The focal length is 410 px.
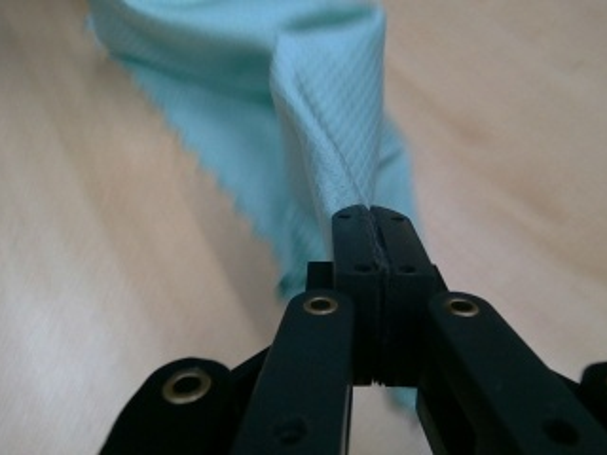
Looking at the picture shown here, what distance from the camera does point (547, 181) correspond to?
202 millimetres

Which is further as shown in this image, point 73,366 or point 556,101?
point 556,101

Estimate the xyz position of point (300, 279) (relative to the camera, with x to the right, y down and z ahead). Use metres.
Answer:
(-0.001, 0.021, 0.163)

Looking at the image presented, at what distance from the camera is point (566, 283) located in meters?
0.173

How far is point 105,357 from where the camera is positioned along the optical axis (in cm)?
14.6

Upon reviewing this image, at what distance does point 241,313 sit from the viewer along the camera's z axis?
15.6 centimetres

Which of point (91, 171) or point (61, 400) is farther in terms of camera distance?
point (91, 171)

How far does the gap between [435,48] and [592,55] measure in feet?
0.372

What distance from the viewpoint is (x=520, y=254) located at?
17.8 centimetres

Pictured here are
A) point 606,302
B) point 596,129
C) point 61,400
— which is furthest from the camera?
point 596,129

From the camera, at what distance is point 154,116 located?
20.2cm

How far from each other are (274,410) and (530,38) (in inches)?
11.98

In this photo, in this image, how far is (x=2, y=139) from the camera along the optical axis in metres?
0.188

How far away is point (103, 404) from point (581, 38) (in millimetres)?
346

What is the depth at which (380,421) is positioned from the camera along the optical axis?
140 mm

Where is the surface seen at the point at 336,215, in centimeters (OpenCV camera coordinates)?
(0.8, -0.3, 10.2)

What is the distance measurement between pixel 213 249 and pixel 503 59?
214 millimetres

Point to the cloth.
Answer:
[321, 105]
